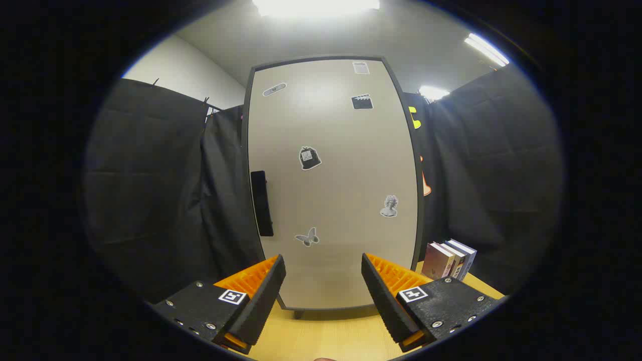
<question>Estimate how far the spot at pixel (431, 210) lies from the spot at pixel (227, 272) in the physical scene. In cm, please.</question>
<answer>141.0</answer>
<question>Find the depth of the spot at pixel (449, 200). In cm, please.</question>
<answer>84.3</answer>
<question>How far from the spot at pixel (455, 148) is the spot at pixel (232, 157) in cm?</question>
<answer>147.8</answer>
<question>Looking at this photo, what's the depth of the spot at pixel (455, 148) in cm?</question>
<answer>78.4</answer>
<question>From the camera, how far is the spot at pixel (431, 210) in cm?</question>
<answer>90.5</answer>
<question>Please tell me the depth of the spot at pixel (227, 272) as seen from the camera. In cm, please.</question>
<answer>79.4</answer>
